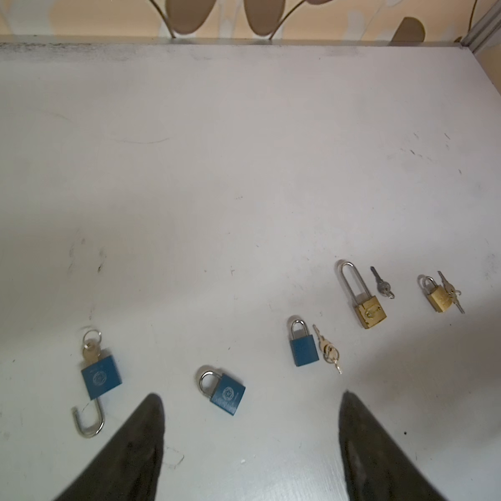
Question: If the photo were mistakenly rotated 180 degrees and then flipped top-to-bottom, which side of centre would the open blue padlock at x=101, y=376 be on, right or left?
Answer: Right.

Question: To extend this photo's scene beyond the gripper, continuing away from the brass key at x=89, y=350, should I add canvas on the left or right edge?
Answer: Right.

